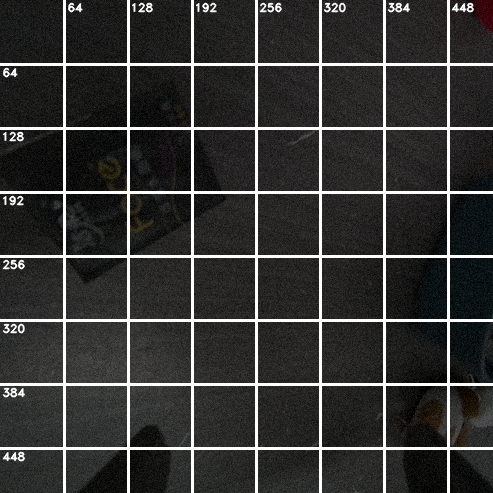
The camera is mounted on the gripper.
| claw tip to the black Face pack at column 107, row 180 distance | 9.8 cm |
